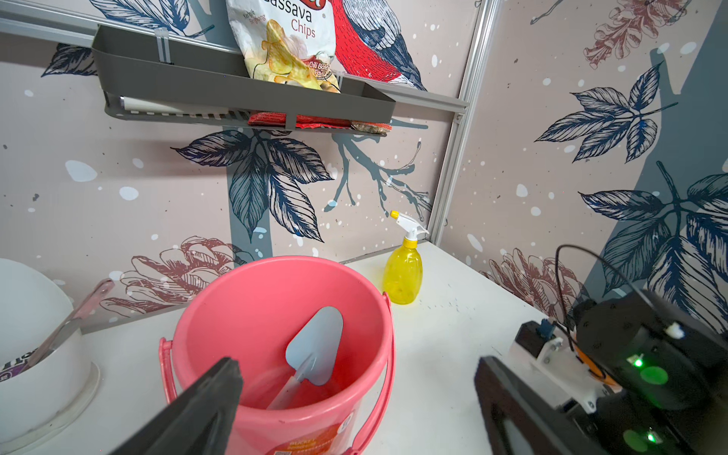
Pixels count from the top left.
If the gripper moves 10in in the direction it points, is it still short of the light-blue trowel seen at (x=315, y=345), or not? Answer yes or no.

no

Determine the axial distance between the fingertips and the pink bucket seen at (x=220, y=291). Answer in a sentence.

In the pointing direction, the distance still to close between the jaws and the pink bucket seen at (x=220, y=291) is 6.5in.

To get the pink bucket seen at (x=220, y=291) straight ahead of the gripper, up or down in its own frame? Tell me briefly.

Move down.

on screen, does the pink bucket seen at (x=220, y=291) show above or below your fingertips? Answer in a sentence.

In the photo, the pink bucket seen at (x=220, y=291) is above the fingertips.

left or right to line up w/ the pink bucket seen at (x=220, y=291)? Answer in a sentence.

Relative to my fingers, the pink bucket seen at (x=220, y=291) is on my left.

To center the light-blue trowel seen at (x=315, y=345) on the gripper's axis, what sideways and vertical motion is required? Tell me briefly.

Go 2.4in left and 8.5in down.

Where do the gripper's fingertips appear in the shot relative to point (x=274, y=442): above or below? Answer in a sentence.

In the shot, the gripper's fingertips are above point (x=274, y=442).

